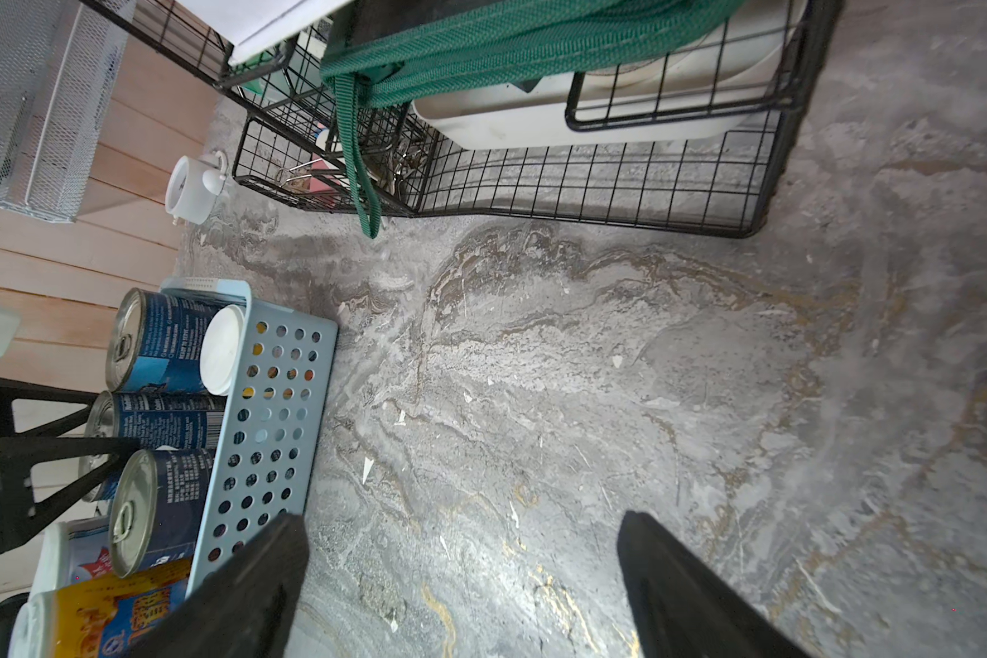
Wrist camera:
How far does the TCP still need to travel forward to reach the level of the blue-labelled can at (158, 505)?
0.103 metres more.
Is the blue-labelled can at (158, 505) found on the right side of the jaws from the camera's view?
No
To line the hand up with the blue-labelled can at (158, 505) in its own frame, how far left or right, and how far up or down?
You'd move 0.201 metres to the left and 0.123 metres down.
